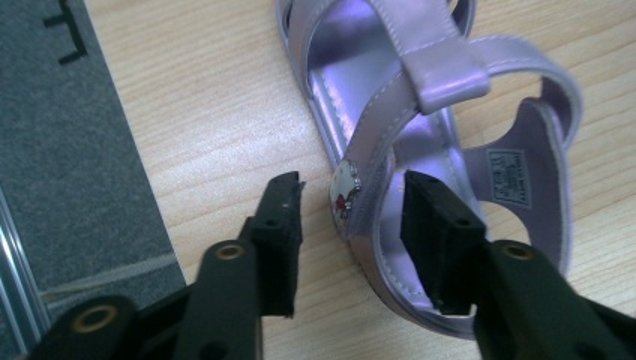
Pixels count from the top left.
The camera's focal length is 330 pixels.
In terms of distance from the camera, does the point at [321, 330] exceed the point at [546, 233]? Answer yes or no.
Answer:
Yes
In this image, is the point at [581, 270] over 3.2 inches away from the camera? Answer yes or no.
Answer:
Yes
So how far away from us is the point at [84, 149] in this picture? A rough figure will do.
Answer:
33 inches
How far into the scene is the point at [251, 197], counting from the camera? A rough figure will do.
Answer:
6 inches
At what distance from the camera does the point at [443, 65] appear? A rough figure will do.
Answer:
3 inches
Determine whether the point at [342, 219] is positioned at a distance of less than 5.2 inches from the camera. Answer yes or no.
Answer:
Yes
